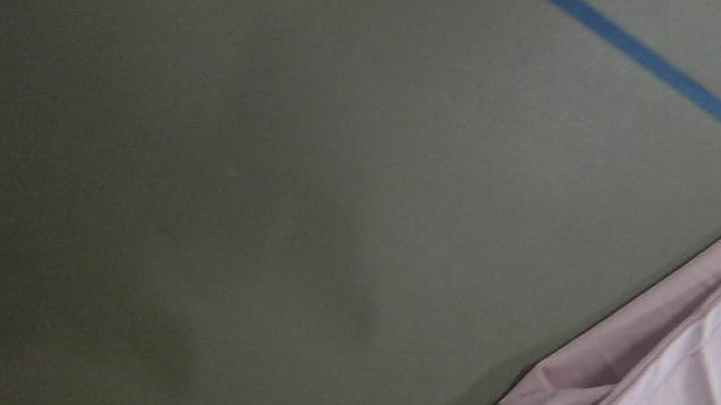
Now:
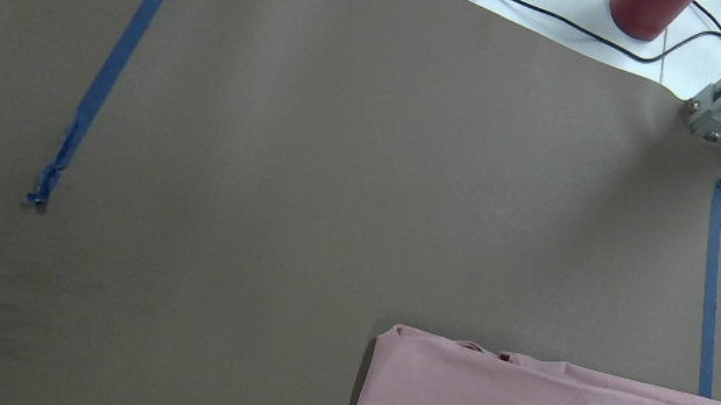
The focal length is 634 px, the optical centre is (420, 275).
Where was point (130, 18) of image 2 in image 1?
out of view
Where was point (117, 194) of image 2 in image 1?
out of view
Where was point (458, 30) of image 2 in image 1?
out of view
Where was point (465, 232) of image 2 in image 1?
out of view
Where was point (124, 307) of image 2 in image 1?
out of view
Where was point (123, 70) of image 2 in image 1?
out of view
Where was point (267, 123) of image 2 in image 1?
out of view
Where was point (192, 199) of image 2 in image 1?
out of view
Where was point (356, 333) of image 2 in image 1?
out of view
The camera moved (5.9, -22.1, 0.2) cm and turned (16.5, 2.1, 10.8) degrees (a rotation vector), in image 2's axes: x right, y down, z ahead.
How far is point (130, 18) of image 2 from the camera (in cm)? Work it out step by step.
Same point in image 1: out of view, so can't triangulate
Estimated depth ≈ 36.5 cm
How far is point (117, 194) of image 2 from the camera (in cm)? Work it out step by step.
Same point in image 1: out of view, so can't triangulate
Estimated depth ≈ 32.9 cm
